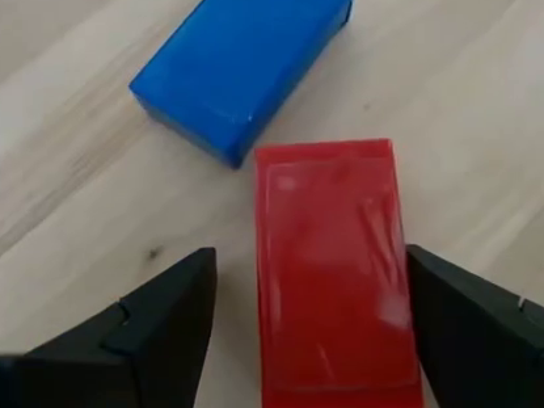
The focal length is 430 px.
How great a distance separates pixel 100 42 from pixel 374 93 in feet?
0.284

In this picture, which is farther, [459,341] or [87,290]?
[87,290]

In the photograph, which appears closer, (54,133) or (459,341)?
(459,341)

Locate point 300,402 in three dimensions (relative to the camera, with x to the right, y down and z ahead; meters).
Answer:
(0.006, 0.042, 0.090)

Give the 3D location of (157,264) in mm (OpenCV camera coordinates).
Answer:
(-30, 16, 114)

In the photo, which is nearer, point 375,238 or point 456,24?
point 375,238

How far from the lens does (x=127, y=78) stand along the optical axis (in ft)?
0.424

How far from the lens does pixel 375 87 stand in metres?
0.125

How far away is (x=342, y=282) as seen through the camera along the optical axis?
95mm

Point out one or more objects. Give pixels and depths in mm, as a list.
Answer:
- red block (338, 272): 96 mm

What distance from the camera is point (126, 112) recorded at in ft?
0.414

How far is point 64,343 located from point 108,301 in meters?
0.053

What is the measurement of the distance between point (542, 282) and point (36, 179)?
0.140 m

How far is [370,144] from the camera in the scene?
0.102m

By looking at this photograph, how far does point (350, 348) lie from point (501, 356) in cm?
3.2

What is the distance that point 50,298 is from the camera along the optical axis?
0.371 feet

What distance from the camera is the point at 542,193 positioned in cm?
11.4

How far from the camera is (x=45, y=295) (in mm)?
113
